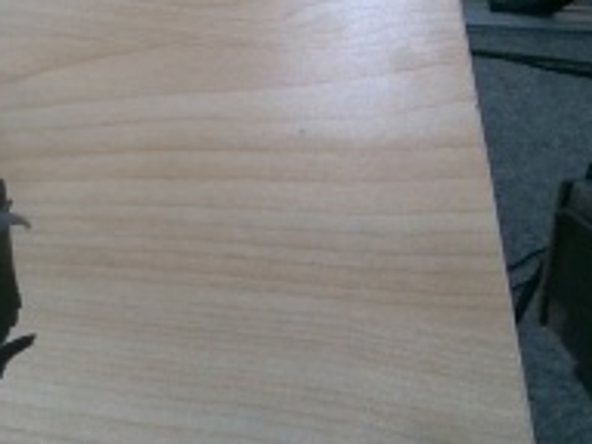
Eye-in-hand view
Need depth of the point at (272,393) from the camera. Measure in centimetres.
12.5 cm
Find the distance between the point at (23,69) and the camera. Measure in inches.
7.2 in
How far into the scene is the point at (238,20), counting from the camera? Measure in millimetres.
201 mm
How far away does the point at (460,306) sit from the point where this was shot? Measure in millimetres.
139 mm
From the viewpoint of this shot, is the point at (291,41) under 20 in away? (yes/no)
yes
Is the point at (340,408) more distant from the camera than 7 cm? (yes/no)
yes
